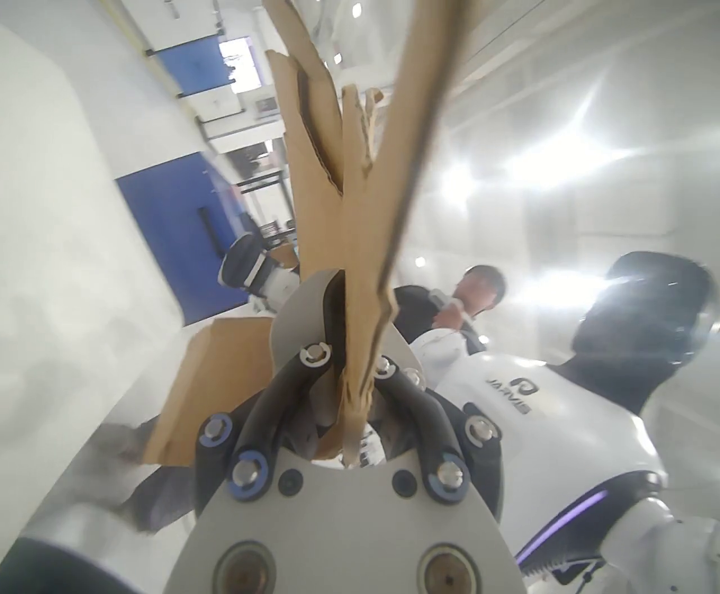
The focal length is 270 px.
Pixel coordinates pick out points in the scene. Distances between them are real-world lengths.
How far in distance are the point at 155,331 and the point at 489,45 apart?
6210 mm

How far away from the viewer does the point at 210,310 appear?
30.06 inches

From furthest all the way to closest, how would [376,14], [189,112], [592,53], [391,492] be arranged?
1. [189,112]
2. [376,14]
3. [592,53]
4. [391,492]

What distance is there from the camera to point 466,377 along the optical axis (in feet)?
1.441

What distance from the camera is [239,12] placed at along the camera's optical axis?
15.096 ft

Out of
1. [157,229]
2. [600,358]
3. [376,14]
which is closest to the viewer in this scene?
[600,358]

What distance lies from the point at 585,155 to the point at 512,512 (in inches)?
191.89

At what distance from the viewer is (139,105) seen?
2894 mm

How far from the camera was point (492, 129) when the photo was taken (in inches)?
186.17

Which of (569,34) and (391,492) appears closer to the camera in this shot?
(391,492)

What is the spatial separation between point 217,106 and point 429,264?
596.9 centimetres

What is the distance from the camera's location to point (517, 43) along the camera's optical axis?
12.538ft

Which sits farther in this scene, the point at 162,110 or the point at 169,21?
the point at 162,110

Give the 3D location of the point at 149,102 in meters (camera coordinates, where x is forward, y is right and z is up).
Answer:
(3.276, -2.597, 2.517)

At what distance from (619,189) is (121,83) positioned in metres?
5.847

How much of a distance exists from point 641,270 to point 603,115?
450.4 cm

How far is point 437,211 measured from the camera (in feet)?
20.156

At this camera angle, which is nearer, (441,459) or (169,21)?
(441,459)

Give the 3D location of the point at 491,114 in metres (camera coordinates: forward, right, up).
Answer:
(4.714, 2.563, 3.309)

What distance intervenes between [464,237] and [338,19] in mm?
5351

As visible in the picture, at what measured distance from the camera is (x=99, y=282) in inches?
16.62

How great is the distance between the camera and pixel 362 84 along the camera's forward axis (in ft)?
20.046

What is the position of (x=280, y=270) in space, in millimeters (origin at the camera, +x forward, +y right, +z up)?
(323, -83, 32)
